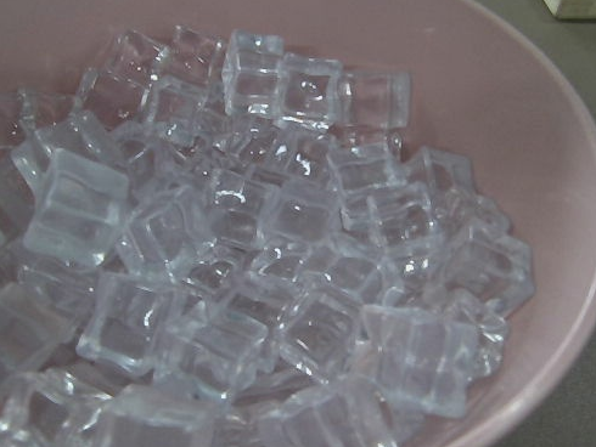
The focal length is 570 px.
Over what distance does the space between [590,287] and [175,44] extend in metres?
0.167

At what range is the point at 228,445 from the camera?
0.469 ft

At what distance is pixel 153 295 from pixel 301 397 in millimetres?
52

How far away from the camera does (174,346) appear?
15.9 cm

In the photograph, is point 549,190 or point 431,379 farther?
point 549,190

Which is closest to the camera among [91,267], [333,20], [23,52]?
[91,267]

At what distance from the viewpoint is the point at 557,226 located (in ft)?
0.546

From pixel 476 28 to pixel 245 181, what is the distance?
0.317 ft

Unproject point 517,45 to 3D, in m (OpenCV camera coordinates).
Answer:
(0.072, -0.059, 0.185)

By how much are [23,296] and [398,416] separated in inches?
4.03

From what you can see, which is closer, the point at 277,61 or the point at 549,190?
the point at 549,190

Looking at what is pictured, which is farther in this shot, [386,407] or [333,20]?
[333,20]

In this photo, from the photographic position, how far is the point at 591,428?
20.3 centimetres

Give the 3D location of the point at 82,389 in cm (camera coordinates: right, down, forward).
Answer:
(-5.4, 4.1, 14.1)

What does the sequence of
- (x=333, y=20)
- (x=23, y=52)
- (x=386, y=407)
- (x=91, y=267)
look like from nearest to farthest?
1. (x=386, y=407)
2. (x=91, y=267)
3. (x=23, y=52)
4. (x=333, y=20)

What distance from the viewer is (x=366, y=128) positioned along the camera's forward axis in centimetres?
21.8

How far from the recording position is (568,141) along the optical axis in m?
0.169

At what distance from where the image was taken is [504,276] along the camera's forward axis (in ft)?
0.546

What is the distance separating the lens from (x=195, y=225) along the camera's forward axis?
184mm

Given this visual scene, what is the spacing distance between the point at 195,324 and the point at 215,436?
0.032 metres

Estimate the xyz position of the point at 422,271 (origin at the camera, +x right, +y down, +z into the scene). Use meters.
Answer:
(0.040, 0.015, 0.181)

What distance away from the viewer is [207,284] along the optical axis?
0.179 metres

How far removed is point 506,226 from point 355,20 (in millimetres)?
100
